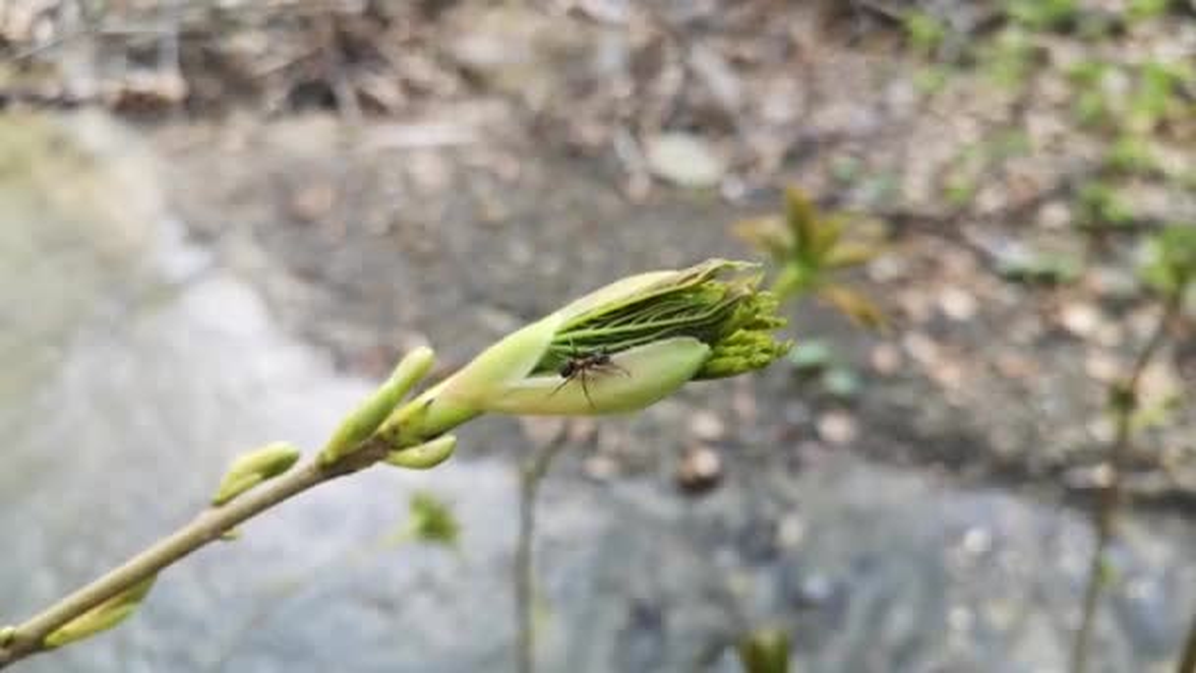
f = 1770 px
Q1. Guess the length of the small green leaf at (101, 616). I need it in m.
A1. 0.013m

Q2. Do you know how wide the green bud at (610, 351) is in m?
A2. 0.011m

Q3. how far is the small green leaf at (101, 616) from the black ant at (585, 367) in real life
Options: 0.013m | 0.058m | 0.027m | 0.006m
A3. 0.058m

Q4. how big is the green bud at (610, 351) lengthwise
Options: 0.039m | 0.027m
A4. 0.039m

